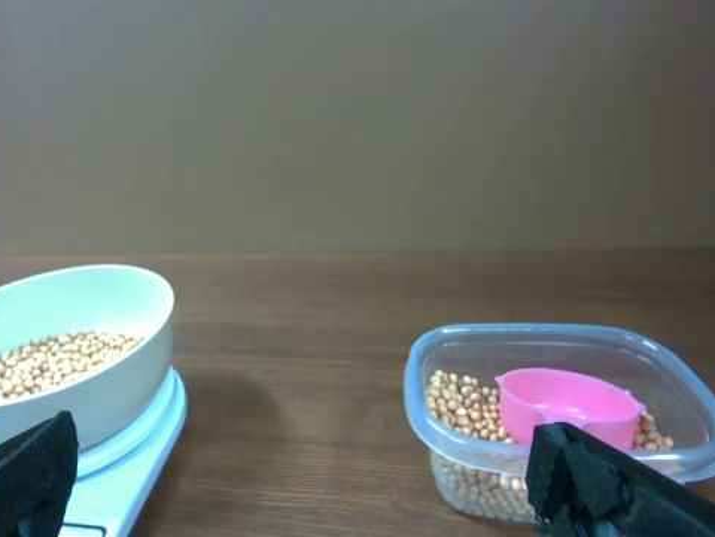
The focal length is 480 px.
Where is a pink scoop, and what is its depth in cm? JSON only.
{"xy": [548, 396], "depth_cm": 30.9}
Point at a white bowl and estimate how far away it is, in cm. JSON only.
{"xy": [99, 297], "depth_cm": 39.5}
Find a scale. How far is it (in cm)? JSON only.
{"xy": [122, 463], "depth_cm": 30.5}
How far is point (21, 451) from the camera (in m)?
0.077
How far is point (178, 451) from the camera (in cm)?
34.4
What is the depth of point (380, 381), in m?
0.397
